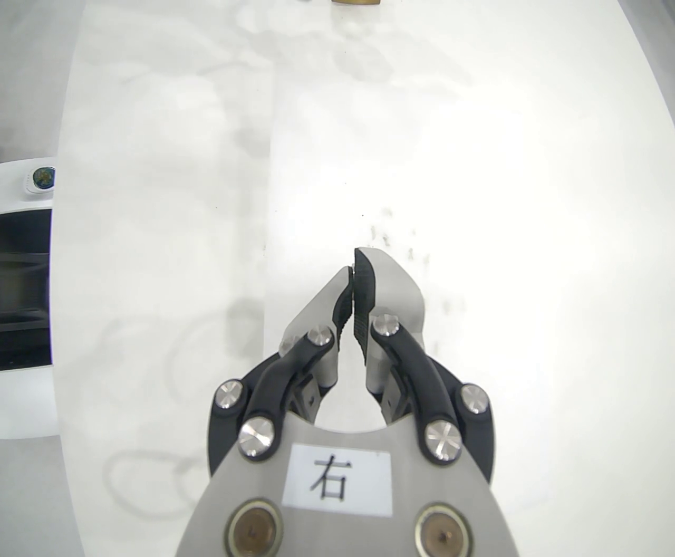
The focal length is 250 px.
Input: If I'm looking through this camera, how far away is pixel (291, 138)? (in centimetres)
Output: Approximately 18.8 centimetres.
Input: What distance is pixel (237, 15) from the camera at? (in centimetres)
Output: Roughly 20.3 centimetres from the viewpoint.
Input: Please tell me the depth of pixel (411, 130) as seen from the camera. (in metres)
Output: Roughly 0.193 metres.
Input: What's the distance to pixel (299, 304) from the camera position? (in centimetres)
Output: 16.9 centimetres, roughly.
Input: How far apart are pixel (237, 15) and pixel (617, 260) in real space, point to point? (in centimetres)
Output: Straight line: 37.5 centimetres.
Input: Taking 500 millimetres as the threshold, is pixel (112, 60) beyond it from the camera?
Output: No.
